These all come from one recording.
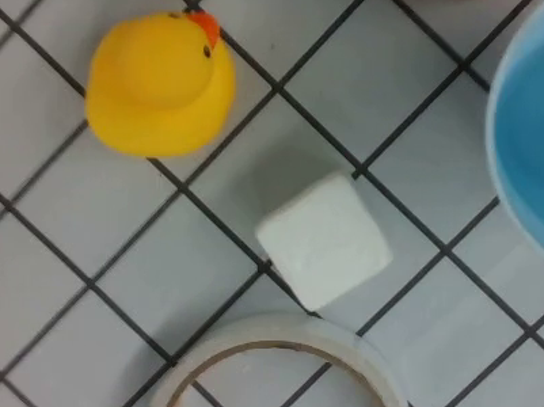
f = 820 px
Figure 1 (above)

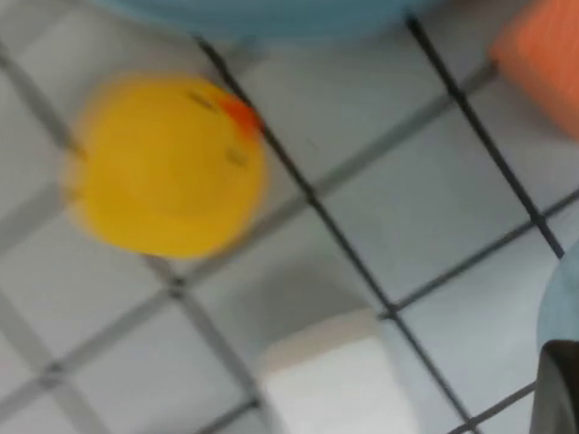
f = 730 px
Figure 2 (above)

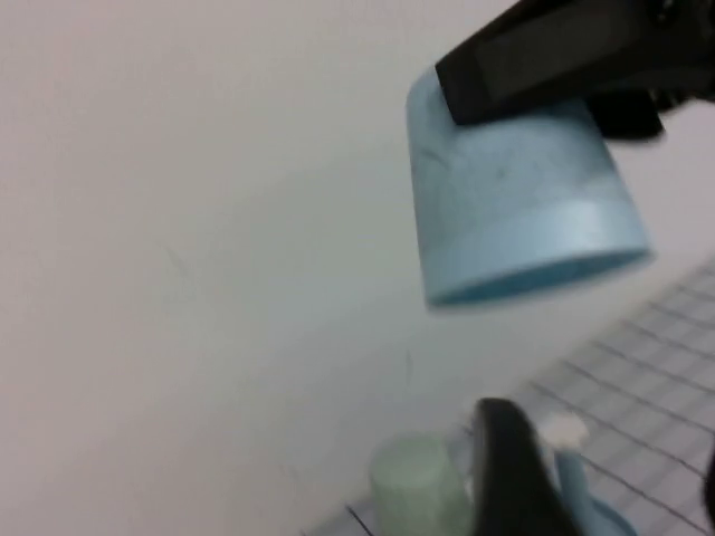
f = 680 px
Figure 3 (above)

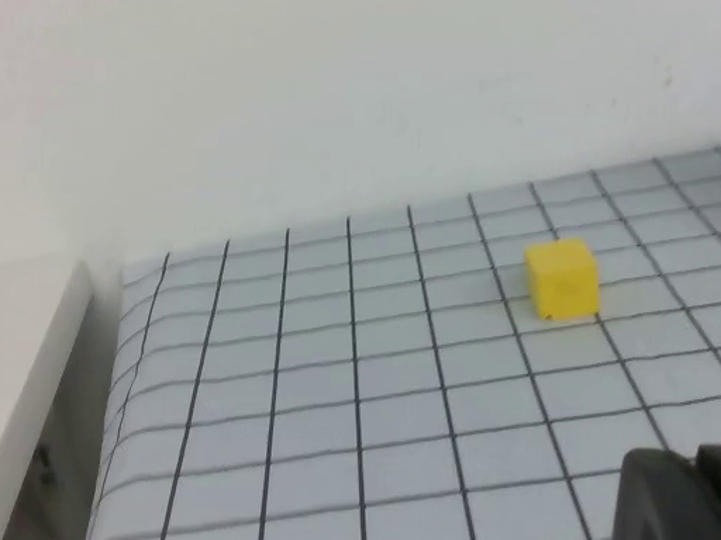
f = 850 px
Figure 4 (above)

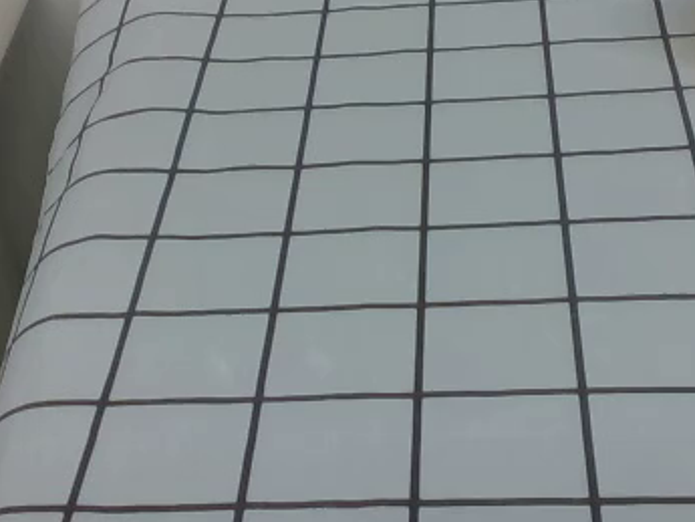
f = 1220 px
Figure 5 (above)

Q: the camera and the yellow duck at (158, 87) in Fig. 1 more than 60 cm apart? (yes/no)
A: No.
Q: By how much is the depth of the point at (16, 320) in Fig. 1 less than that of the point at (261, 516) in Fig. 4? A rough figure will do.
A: 10 cm.
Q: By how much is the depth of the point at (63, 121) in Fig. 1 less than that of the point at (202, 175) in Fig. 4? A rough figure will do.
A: 36 cm.
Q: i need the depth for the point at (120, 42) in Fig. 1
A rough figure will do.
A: 27 cm.
